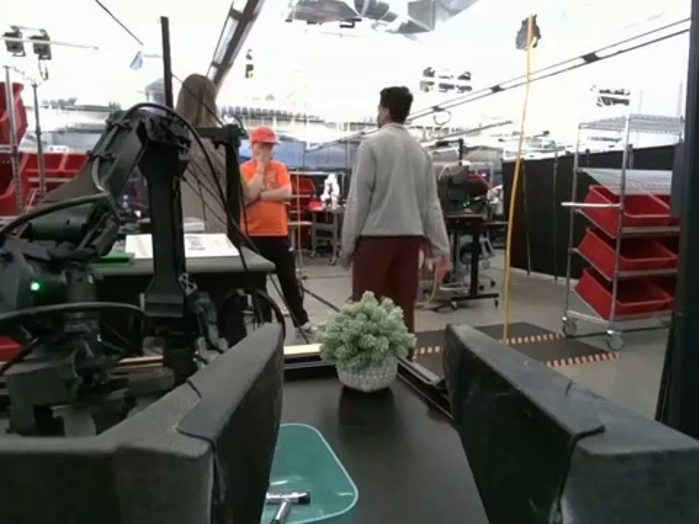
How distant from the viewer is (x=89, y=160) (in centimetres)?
51.1

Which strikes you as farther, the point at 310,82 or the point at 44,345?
the point at 310,82

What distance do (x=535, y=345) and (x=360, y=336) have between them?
3048 millimetres

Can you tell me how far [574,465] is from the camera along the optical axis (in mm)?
61

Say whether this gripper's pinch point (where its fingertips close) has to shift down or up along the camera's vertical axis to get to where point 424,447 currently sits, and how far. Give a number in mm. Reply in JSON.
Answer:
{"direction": "down", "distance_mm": 205}

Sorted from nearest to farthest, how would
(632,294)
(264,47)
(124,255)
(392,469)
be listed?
(392,469) < (124,255) < (632,294) < (264,47)

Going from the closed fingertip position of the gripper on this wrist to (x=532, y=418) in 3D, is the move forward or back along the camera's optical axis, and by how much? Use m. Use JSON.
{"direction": "back", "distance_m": 0.039}

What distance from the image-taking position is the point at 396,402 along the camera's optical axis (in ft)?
2.29

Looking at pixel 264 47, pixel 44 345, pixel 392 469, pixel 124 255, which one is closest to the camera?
pixel 44 345

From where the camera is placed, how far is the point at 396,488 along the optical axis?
488mm

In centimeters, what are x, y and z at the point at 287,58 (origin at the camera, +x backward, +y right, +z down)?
(-481.2, -64.3, -209.0)

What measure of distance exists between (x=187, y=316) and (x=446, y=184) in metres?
4.41

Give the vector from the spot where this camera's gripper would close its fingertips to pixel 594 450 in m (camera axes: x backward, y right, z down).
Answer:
(0.052, 0.027, 0.003)

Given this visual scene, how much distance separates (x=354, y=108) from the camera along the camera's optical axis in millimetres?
5129

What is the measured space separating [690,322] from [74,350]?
118.0 centimetres

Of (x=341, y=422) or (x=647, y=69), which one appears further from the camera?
(x=647, y=69)

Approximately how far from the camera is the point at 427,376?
0.75m

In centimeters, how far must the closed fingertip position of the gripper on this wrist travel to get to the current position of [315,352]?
75.6

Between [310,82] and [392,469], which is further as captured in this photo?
[310,82]

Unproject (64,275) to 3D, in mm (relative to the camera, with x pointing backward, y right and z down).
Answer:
(-415, -263, 13)

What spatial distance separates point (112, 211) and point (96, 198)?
0.067 ft

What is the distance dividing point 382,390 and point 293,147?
4717 millimetres

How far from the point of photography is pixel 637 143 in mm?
3802

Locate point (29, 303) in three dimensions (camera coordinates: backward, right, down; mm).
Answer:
(-375, -269, 35)

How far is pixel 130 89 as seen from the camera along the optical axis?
410.0 cm

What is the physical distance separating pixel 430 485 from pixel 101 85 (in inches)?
182.11

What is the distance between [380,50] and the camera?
16.623ft
